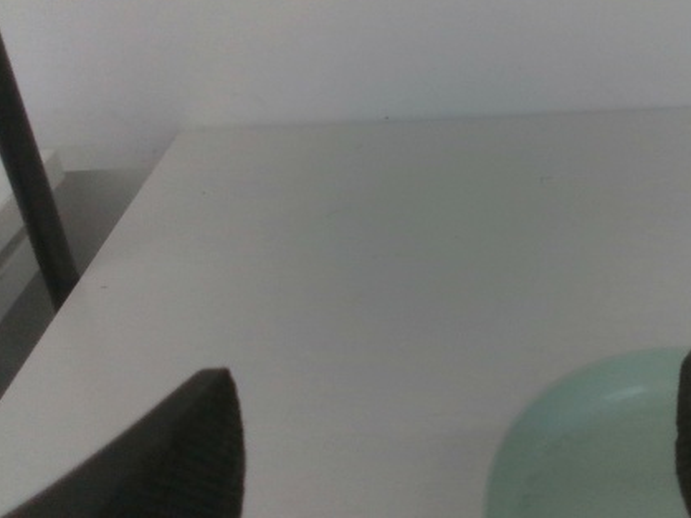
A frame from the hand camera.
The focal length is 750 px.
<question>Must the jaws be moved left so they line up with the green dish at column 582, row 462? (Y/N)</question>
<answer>N.</answer>
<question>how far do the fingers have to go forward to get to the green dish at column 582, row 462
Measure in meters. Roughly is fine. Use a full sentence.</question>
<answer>The forward offset of the green dish at column 582, row 462 from the gripper's fingertips along the approach axis is 0.15m.</answer>
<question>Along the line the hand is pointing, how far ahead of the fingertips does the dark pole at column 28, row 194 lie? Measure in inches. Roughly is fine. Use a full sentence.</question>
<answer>For the fingertips to be even with the dark pole at column 28, row 194, the arm must advance 11in.</answer>
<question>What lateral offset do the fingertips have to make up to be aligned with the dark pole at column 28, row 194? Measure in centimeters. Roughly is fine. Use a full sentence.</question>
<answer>The left/right displacement of the dark pole at column 28, row 194 relative to the tool tip is 22cm to the left.</answer>
